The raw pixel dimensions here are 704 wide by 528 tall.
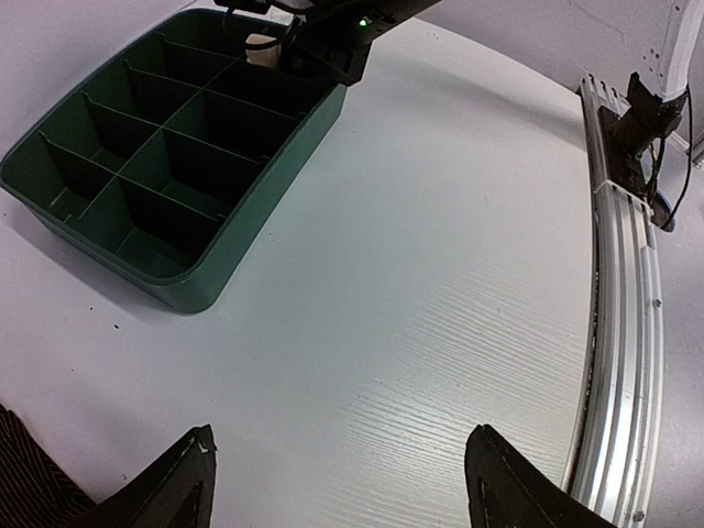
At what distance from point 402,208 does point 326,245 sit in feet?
0.286

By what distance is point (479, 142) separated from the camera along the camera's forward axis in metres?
0.426

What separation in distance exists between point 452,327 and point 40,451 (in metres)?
0.362

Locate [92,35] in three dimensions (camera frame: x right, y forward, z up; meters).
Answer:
(-0.366, 0.400, 0.326)

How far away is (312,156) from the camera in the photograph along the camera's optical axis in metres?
0.375

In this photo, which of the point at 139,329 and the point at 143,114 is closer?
the point at 139,329

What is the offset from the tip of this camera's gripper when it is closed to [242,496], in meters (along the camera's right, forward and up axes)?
(-0.070, 0.129, -0.117)

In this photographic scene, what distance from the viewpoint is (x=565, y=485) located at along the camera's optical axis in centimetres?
24.7

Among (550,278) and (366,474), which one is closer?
(366,474)

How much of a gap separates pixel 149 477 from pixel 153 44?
0.429 meters

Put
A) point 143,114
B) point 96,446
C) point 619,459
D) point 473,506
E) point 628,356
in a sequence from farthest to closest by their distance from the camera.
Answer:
point 143,114 → point 628,356 → point 619,459 → point 96,446 → point 473,506

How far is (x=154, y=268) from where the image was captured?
0.293 metres

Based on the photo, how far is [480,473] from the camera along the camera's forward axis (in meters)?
0.081

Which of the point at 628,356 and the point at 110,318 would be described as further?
the point at 628,356

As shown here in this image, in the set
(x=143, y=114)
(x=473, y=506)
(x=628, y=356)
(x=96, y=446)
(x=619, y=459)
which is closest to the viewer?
(x=473, y=506)

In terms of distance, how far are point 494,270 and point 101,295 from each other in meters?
0.359

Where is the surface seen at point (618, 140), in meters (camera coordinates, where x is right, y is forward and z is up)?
(0.433, 0.455, 0.183)

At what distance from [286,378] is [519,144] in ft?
1.323

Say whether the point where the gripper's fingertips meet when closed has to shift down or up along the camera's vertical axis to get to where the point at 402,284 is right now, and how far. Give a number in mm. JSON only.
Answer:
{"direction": "up", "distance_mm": 30}

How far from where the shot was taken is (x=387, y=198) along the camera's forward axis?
362 mm

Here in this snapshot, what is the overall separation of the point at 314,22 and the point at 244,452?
328mm

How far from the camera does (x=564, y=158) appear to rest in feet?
1.466

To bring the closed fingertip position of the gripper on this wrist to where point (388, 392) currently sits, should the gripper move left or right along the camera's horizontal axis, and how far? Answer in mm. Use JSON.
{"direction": "right", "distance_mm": 37}

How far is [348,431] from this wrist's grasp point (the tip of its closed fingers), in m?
0.180

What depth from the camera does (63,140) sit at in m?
0.284

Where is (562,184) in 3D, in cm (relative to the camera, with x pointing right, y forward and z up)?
(28.4, 41.9, 9.4)

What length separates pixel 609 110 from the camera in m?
0.516
